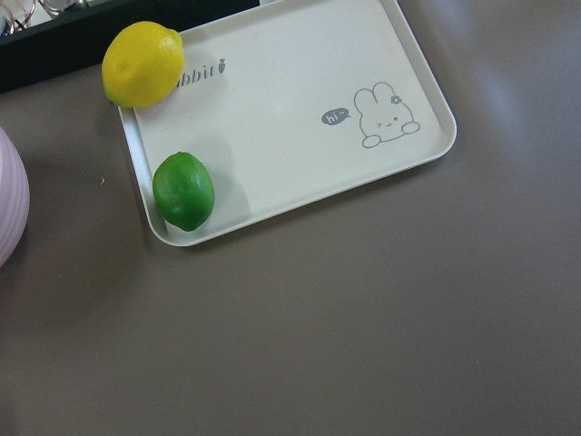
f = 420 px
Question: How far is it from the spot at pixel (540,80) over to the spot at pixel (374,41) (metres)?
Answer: 0.173

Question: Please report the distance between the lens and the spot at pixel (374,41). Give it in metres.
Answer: 0.444

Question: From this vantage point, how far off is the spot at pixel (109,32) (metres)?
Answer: 0.424

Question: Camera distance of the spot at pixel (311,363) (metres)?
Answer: 0.368

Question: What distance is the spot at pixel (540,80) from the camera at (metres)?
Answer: 0.426

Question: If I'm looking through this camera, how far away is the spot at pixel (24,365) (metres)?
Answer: 0.377

